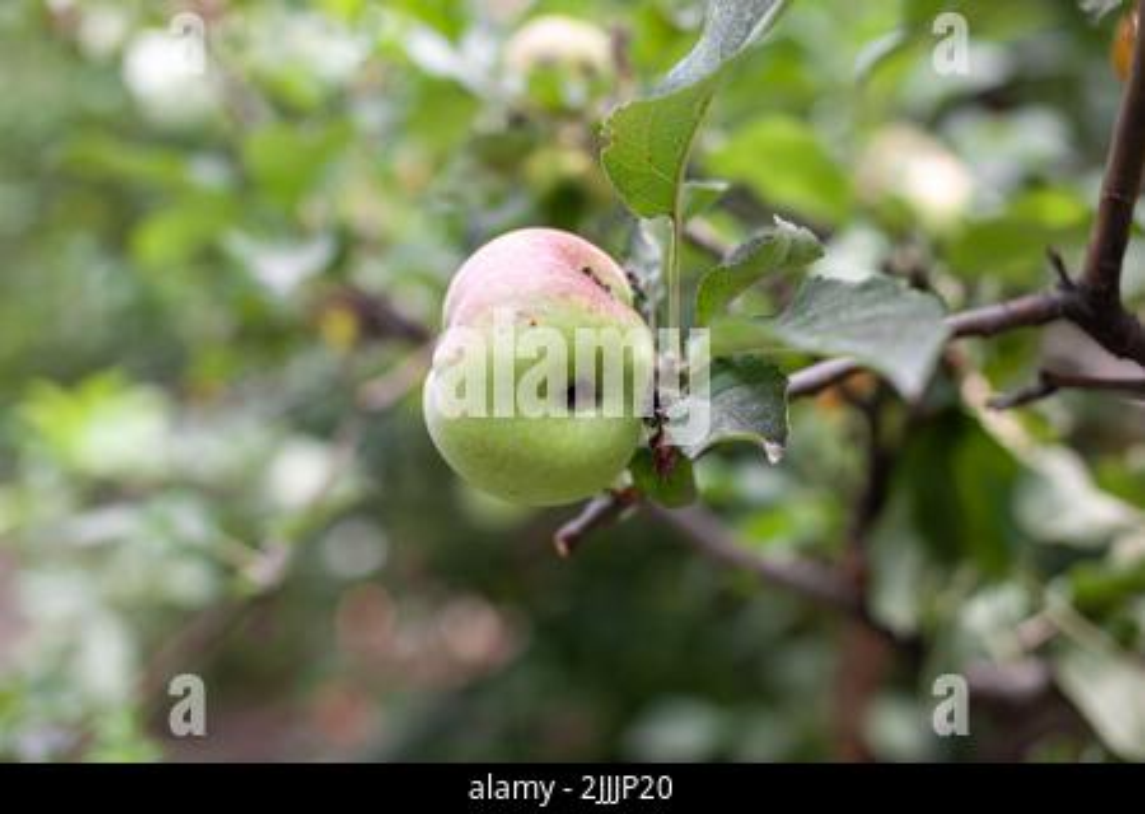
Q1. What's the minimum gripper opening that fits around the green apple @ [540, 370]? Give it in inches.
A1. Maybe 2.3 inches.

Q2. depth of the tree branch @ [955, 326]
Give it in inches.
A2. About 18.5 inches from the camera.

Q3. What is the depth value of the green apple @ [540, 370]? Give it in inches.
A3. It's roughly 17.0 inches from the lens.

